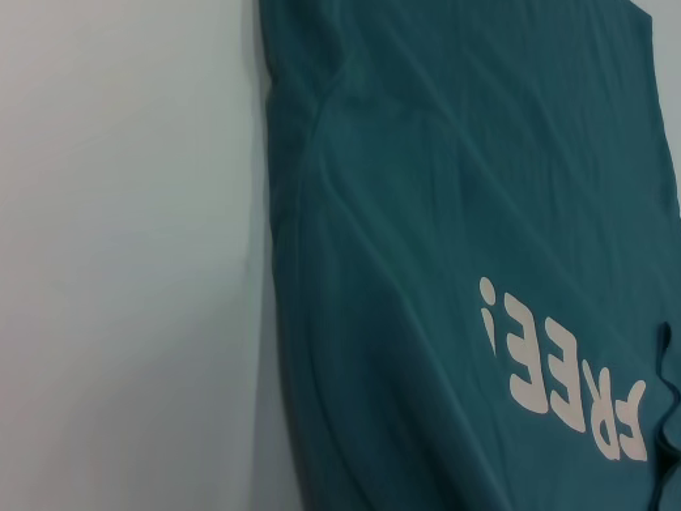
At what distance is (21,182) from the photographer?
0.616 ft

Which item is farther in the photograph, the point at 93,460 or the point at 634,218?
the point at 634,218

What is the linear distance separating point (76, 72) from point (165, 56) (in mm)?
35

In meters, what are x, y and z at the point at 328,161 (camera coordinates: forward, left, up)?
(0.283, 0.004, 0.034)

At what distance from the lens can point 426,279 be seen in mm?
314

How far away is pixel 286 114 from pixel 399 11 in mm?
127

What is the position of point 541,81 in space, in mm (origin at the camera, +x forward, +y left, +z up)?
(506, -128, 110)

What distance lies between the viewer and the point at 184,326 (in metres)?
0.213

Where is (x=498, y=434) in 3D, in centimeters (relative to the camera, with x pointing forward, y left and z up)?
(32.0, -6.3, -7.2)

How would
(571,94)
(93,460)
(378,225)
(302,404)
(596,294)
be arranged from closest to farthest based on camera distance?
1. (93,460)
2. (302,404)
3. (378,225)
4. (596,294)
5. (571,94)

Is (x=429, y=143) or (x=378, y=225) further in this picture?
(x=429, y=143)

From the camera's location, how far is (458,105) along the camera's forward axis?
393mm

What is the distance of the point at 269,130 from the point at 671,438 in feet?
1.113

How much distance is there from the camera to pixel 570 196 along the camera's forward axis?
1.576ft

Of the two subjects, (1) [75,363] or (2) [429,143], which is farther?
(2) [429,143]

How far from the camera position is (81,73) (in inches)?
8.36

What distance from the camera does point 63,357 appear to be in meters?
0.182

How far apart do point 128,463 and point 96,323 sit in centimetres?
3.4

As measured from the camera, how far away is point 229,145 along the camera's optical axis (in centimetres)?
25.0

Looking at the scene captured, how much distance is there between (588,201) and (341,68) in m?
0.250

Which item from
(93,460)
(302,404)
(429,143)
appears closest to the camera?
(93,460)

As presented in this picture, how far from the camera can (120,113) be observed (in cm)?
21.8

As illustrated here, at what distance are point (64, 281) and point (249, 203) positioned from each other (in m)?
0.073
